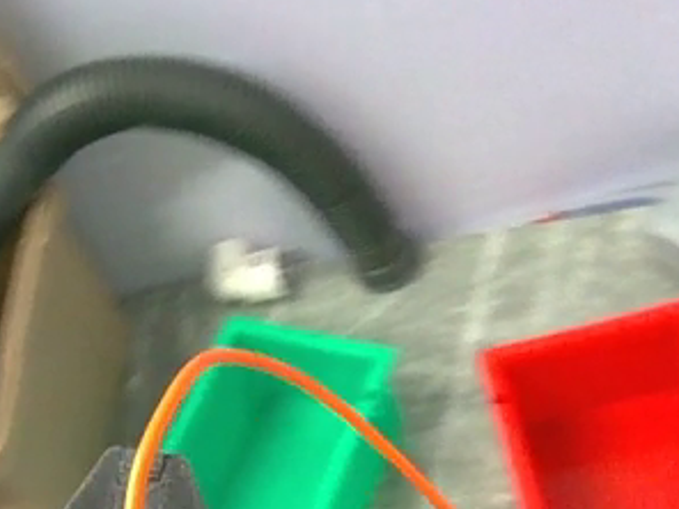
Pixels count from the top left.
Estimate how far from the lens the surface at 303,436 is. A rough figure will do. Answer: 67 cm
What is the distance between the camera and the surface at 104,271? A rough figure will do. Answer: 79 cm
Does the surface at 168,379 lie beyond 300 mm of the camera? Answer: yes
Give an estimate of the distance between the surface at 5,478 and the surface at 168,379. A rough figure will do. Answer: 21 cm
